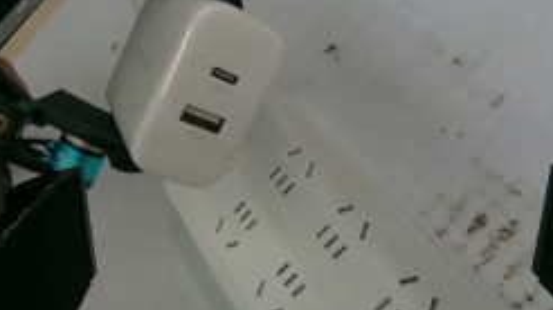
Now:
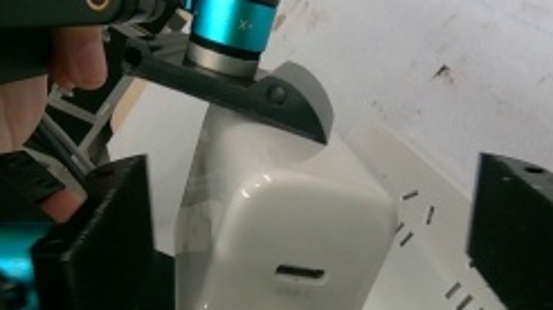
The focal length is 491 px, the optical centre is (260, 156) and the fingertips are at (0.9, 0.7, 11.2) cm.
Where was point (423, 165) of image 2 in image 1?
[308, 127]
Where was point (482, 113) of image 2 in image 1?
[359, 88]
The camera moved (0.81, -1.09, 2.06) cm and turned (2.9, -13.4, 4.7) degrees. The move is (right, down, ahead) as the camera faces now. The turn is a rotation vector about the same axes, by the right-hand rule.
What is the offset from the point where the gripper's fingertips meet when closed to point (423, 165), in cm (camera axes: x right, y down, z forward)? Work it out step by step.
Same point in image 1: (308, 127)
Lens distortion: small
Corrected for the turn = (308, 127) rotated by (-2.9, 13.4, -4.7) degrees = (427, 142)
Disparity in y = 142 - 165 = -23 px
Pixels from centre = 142 - 156 = -14 px
Depth = (focal length * move down - pixels from centre * move ahead) / disparity = (491 * (-1.09) - (-14) * 2.06) / (-23) = (-535.19 - (-28.84)) / (-23) = -506.35 / (-23) = 22.0 cm
Right of the camera = (x - centre x) * depth / focal length = (423 - 260) * 22.0 / 491 = 7.3 cm
Down from the camera = (y - centre y) * depth / focal length = (165 - 156) * 22.0 / 491 = 0.4 cm
Offset = (right, down, depth) - fingertips = (7.3, 0.4, 22.0) - (0.9, 0.7, 11.2) = (6.4, -0.3, 10.8) cm
If I closed now, would that point be between the fingertips? no
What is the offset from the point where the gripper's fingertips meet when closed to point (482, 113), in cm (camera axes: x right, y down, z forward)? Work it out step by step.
Same point in image 1: (359, 88)
Lens distortion: small
Corrected for the turn = (359, 88) rotated by (-2.9, 13.4, -4.7) degrees = (480, 96)
Disparity in y = 96 - 113 = -17 px
Pixels from centre = 96 - 156 = -60 px
Depth = (focal length * move down - pixels from centre * move ahead) / disparity = (491 * (-1.09) - (-60) * 2.06) / (-17) = (-535.19 - (-123.6)) / (-17) = -411.59 / (-17) = 24.2 cm
Right of the camera = (x - centre x) * depth / focal length = (482 - 260) * 24.2 / 491 = 10.9 cm
Down from the camera = (y - centre y) * depth / focal length = (113 - 156) * 24.2 / 491 = -2.1 cm
Offset = (right, down, depth) - fingertips = (10.9, -2.1, 24.2) - (0.9, 0.7, 11.2) = (10.0, -2.8, 13.0) cm
If I closed now, would that point be between the fingertips? no
